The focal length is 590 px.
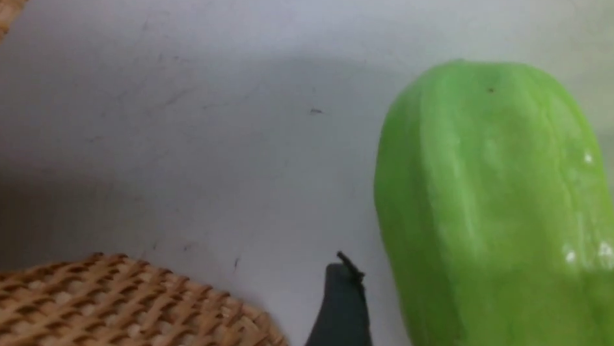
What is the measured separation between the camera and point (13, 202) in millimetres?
177

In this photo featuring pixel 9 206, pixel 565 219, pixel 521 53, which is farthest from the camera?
pixel 9 206

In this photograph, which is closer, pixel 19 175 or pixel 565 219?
pixel 565 219

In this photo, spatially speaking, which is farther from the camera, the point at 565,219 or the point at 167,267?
the point at 167,267

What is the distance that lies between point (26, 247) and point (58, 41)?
0.207ft

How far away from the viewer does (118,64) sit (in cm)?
17.2

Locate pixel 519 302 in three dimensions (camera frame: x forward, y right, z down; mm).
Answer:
(101, 36, 22)

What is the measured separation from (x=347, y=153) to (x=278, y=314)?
0.05 metres

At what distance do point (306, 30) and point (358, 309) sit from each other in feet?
0.30

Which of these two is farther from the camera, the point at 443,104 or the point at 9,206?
the point at 9,206

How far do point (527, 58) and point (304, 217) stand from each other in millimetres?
69

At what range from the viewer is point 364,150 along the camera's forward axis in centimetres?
15.6

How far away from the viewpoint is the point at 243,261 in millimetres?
161

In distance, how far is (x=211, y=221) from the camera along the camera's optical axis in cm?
16.3

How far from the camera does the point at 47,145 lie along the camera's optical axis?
0.18 m

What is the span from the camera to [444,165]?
4.15 inches

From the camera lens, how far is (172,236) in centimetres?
16.6

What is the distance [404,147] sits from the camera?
0.371 feet

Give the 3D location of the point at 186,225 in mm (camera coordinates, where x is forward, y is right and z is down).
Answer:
(165, -34, 15)

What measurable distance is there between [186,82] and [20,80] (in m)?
0.06

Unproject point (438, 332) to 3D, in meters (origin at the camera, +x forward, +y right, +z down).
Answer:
(0.108, 0.024, 0.029)

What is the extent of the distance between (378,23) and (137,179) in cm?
8.1

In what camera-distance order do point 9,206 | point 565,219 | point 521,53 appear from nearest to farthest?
point 565,219, point 521,53, point 9,206
